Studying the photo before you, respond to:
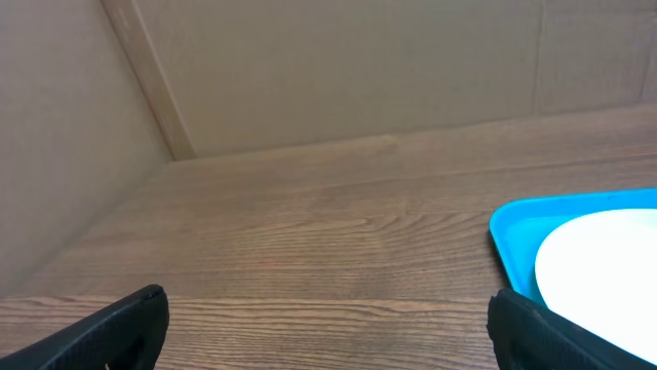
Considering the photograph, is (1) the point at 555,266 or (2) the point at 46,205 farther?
(2) the point at 46,205

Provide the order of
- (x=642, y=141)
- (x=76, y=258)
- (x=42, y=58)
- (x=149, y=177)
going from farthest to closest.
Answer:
1. (x=149, y=177)
2. (x=42, y=58)
3. (x=76, y=258)
4. (x=642, y=141)

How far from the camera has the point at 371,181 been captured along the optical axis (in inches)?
18.78

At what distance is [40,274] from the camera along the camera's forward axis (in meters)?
0.456

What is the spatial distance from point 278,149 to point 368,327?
44.6cm

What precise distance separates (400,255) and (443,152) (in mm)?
229

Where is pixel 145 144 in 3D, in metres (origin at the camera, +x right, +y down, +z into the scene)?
(-0.392, -0.088, 0.702)

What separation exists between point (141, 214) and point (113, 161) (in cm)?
15.2

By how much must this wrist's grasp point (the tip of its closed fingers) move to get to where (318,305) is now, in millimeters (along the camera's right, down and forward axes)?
(-10, 77, 212)

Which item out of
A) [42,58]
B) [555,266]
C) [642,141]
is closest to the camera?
[555,266]

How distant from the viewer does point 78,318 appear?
36.2cm

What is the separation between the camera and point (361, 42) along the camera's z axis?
0.540 m

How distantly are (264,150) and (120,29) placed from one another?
1.135 ft

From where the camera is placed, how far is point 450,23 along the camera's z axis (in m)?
0.501

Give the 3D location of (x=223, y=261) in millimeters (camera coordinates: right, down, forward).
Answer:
(-127, 89, 394)

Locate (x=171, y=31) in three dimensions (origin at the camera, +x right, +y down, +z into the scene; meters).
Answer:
(-0.285, -0.278, 0.596)

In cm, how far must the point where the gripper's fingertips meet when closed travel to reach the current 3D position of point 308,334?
20.9

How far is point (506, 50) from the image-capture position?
505 millimetres

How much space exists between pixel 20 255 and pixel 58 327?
18.3cm

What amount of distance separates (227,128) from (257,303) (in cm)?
44.1

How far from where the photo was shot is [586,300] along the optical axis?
24.8cm

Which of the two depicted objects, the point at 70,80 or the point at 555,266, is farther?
the point at 70,80

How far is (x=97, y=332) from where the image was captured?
0.067m

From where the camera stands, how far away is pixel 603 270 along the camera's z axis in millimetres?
266

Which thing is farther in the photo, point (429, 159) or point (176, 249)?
point (429, 159)

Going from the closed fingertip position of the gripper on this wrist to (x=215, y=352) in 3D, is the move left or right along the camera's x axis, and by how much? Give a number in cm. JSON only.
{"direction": "left", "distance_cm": 9.9}

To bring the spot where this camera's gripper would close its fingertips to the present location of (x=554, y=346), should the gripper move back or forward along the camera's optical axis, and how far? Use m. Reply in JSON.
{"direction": "back", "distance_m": 0.025}
